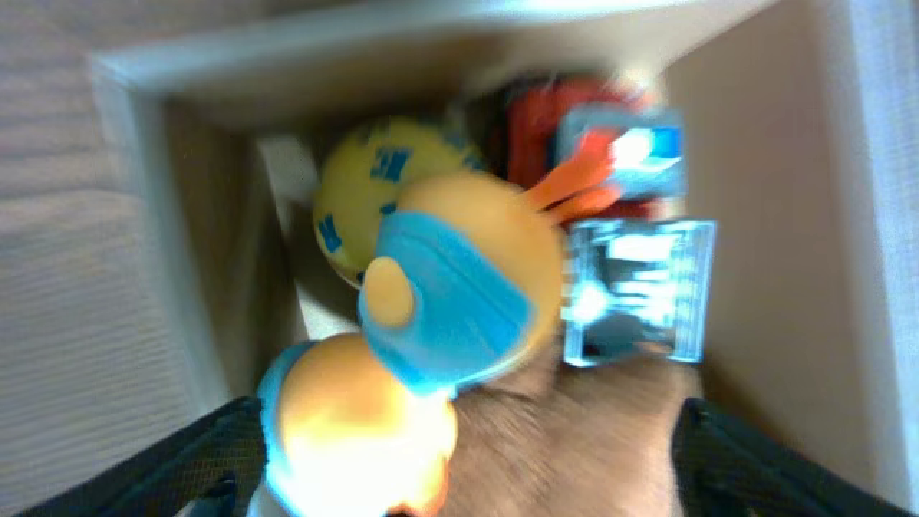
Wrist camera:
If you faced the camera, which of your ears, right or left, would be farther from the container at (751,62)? right
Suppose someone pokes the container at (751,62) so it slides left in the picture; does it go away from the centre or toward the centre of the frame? toward the centre
